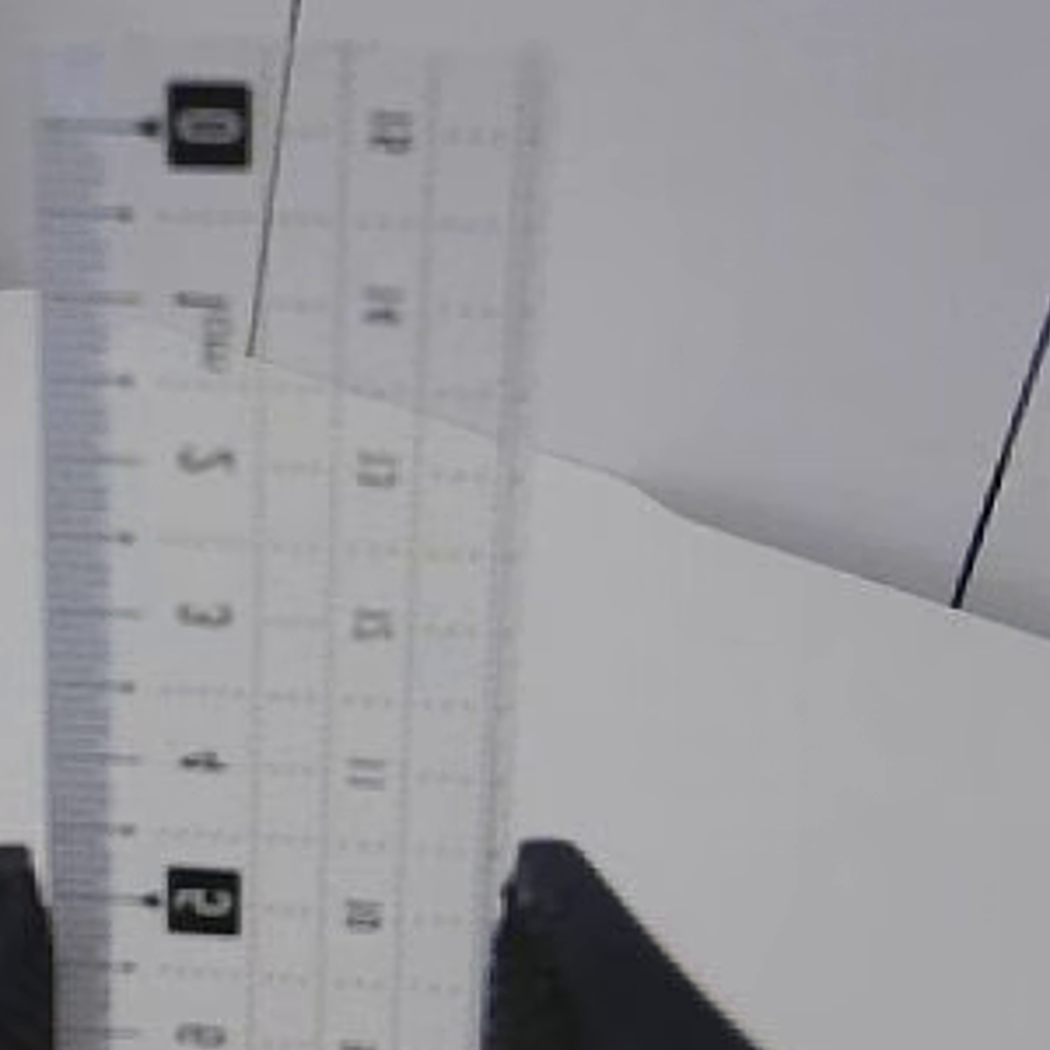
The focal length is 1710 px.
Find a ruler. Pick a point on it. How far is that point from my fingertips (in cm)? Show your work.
Where the fingertips would meet: pixel (263, 891), depth: about 12.1 cm
Ruler: pixel (285, 530), depth: about 10.5 cm
Forward = object depth - fingertip depth = 10.5 - 12.1 = -1.6 cm
Right of the fingertips: about 0.2 cm
Down from the fingertips: about -2.6 cm
Distance = sqrt(forward^2 + right^2 + down^2) = sqrt((-1.6)^2 + 0.2^2 + (-2.6)^2) = 3.1 cm
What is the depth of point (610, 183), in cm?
84.8
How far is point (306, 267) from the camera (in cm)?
10.2
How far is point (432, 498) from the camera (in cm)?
10.5
